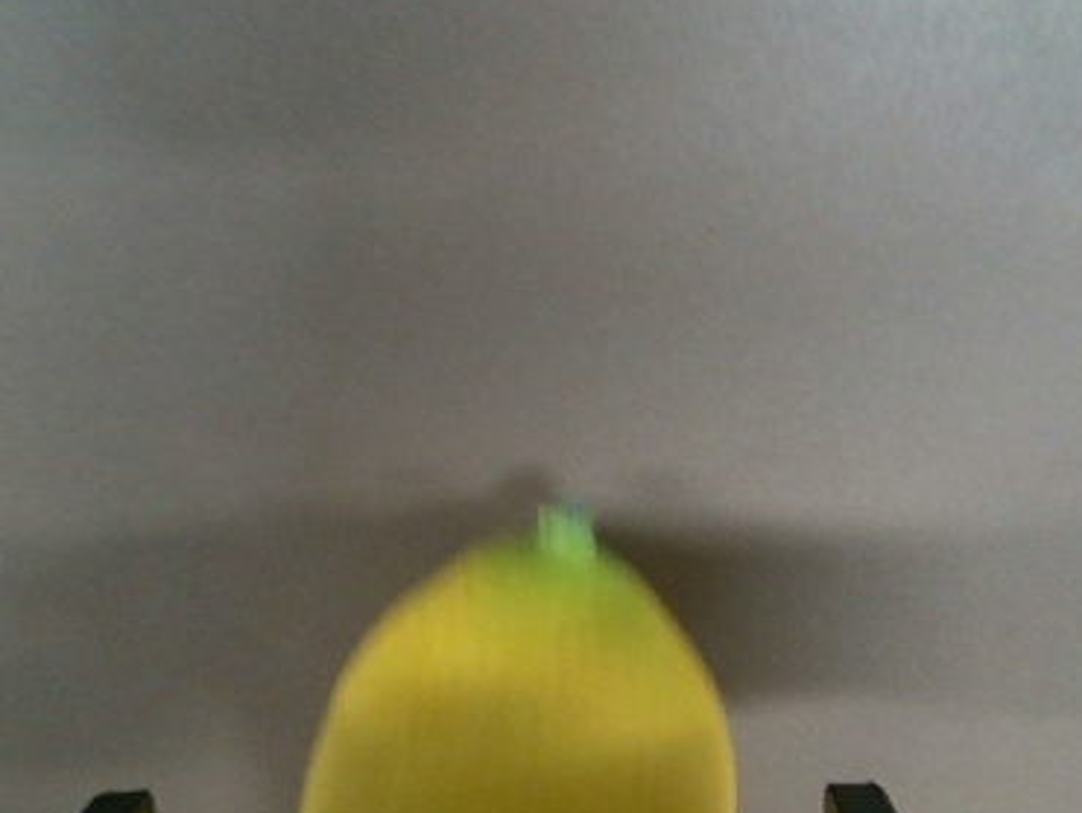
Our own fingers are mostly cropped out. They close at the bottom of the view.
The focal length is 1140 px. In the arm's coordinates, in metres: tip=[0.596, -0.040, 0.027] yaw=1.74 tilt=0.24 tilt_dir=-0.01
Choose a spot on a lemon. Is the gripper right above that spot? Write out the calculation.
Lemon: pixel (519, 802)
Where the gripper would land: (494, 802)
Error right in the picture ≈ 0.006 m
Error up in the picture ≈ 0.021 m
Picture right, in the arm's axes = (cos(yaw), sin(yaw)) = (cos(1.74), sin(1.74)) = (-0.168, 0.986)
Picture up, in the arm's axes = (-sin(yaw), cos(yaw)) = (-0.986, -0.168)
Move = error right · picture right + error up · picture up = 0.006 · (-0.168, 0.986) + 0.021 · (-0.986, -0.168) = (-0.022, 0.002) m
New position = tip + move = (0.596, -0.040) + (-0.022, 0.002) = (0.574, -0.038) m
Length of the move = √((-0.022)² + 0.002²) = 0.022 m
Lined up (within 0.02 m)? 0.022 ≥ 0.02, so no
